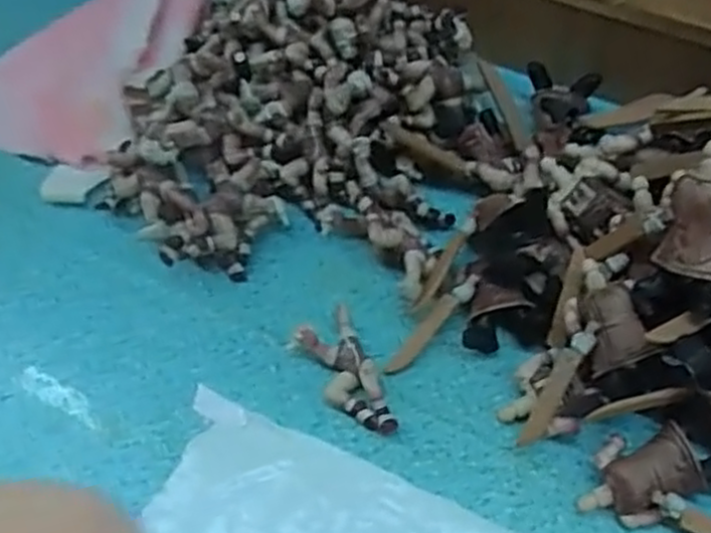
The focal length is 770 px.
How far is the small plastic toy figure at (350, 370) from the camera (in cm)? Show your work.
Edge pixels: (336, 309), (397, 429)
True size ≈ 5.8 cm
Size in the image = sqrt((397 - 336)^2 + (429 - 309)^2) = 135 px
Distance = focal length * true size / size in the image = 770 * 5.8 / 135 = 33.1 cm
